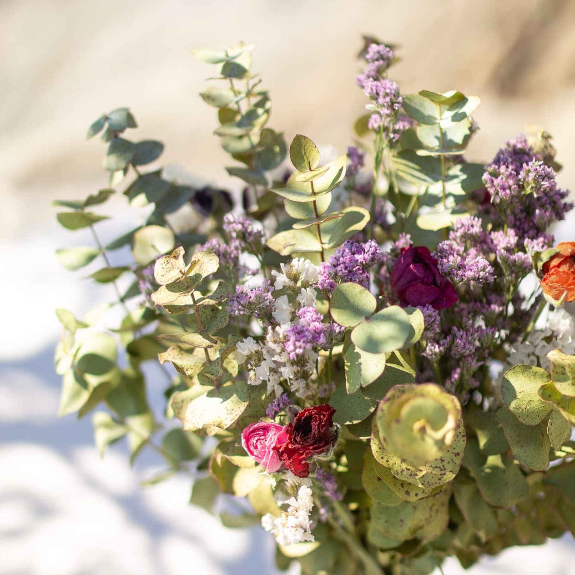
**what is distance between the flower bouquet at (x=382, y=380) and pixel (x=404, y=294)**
The Euclidean distance from the flower bouquet at (x=382, y=380) to pixel (x=404, y=294) measures 39 mm.

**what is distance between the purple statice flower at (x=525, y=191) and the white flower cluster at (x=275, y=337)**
The Euclidean distance from the purple statice flower at (x=525, y=191) to the white flower cluster at (x=275, y=337) measures 129 mm.

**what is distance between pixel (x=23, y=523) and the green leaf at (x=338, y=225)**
The Euclidean distance from pixel (x=23, y=523) to the green leaf at (x=338, y=225) measures 542 mm.

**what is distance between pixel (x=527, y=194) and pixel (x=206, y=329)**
The Euclidean distance from pixel (x=527, y=194) to pixel (x=206, y=329) measures 153 mm.

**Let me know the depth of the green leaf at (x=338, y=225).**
In camera coordinates, the green leaf at (x=338, y=225) has a depth of 673 mm.

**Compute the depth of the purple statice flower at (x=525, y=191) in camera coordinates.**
The depth of the purple statice flower at (x=525, y=191) is 673 mm.

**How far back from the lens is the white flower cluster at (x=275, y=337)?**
The range from the camera to the white flower cluster at (x=275, y=337) is 651 mm.

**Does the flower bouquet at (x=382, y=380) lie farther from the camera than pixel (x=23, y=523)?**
No

